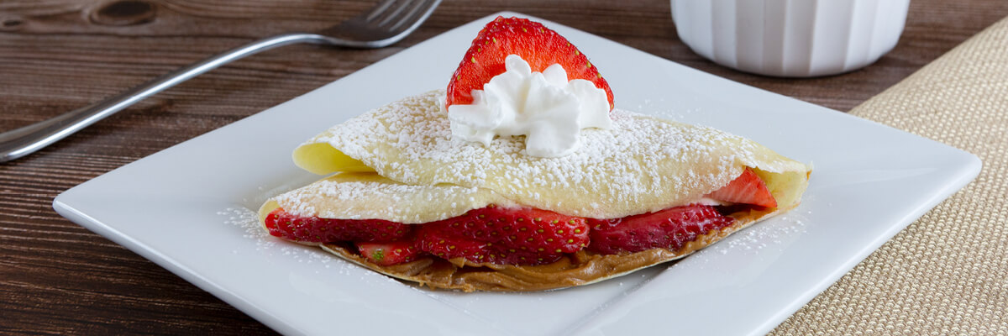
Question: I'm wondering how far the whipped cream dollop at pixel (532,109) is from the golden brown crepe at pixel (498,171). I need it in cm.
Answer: 2.4 cm

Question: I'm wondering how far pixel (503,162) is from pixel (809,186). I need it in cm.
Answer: 9.5 cm

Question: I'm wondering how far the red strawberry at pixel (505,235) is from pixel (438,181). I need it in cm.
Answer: 2.5 cm

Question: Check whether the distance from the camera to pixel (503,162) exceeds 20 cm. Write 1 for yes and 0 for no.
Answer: 1

